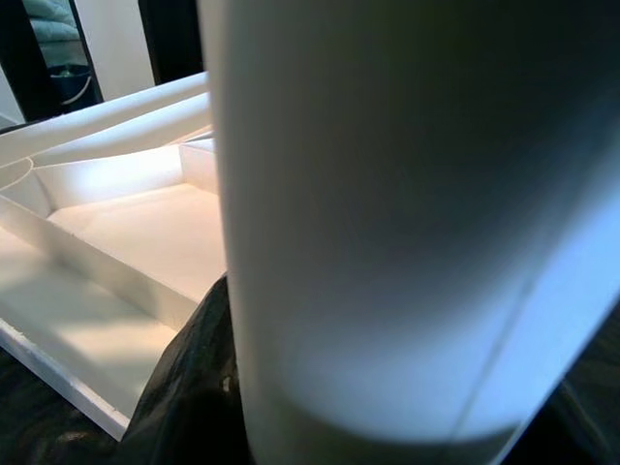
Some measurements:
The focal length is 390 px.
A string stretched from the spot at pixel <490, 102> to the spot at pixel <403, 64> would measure 10 mm.
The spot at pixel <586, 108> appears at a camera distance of 41 mm.
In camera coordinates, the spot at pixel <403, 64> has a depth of 40 mm.
